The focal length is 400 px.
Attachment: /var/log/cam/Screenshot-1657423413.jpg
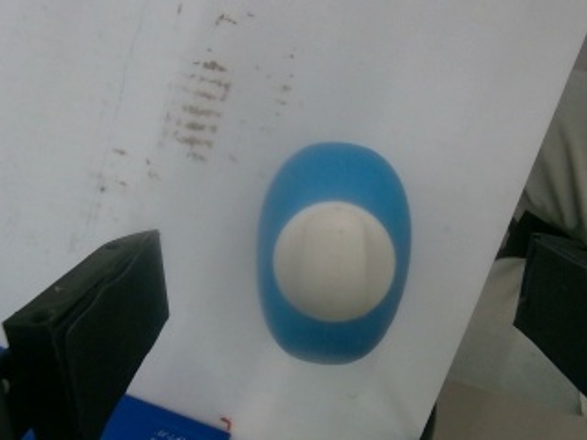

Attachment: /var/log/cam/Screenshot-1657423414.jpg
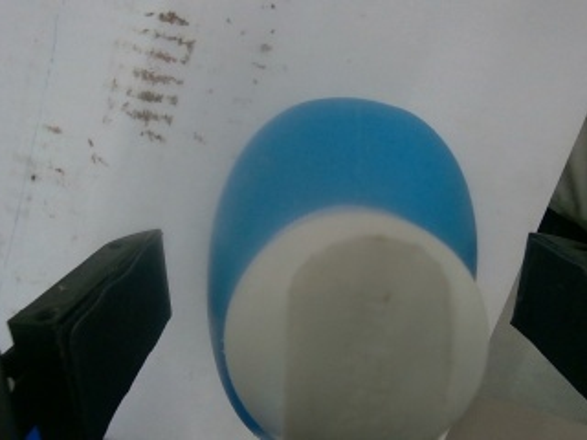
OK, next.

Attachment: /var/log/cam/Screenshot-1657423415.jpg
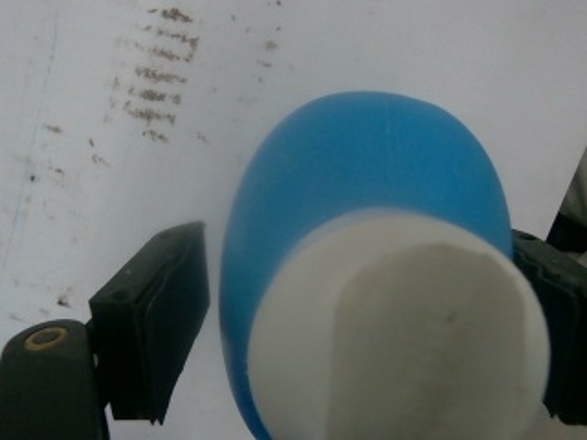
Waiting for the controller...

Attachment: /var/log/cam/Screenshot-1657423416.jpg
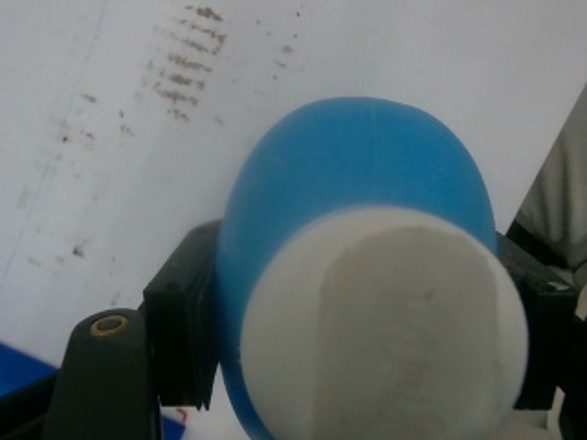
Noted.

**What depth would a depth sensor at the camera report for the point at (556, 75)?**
252 millimeters

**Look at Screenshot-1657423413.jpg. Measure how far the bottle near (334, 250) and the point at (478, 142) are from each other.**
226 millimeters

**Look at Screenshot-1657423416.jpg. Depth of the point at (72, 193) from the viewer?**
269 millimeters

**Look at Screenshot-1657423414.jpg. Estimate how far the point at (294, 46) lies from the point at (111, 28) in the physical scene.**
104 millimeters

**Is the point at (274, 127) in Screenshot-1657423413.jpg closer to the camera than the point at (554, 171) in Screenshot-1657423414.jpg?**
No

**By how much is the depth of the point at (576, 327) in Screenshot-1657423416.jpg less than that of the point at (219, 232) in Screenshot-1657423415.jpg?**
162 millimeters

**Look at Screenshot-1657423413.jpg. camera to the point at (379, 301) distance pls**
110 millimeters

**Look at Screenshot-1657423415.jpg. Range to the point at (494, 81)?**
214 millimeters

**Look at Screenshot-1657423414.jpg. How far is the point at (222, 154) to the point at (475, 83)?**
149 millimeters

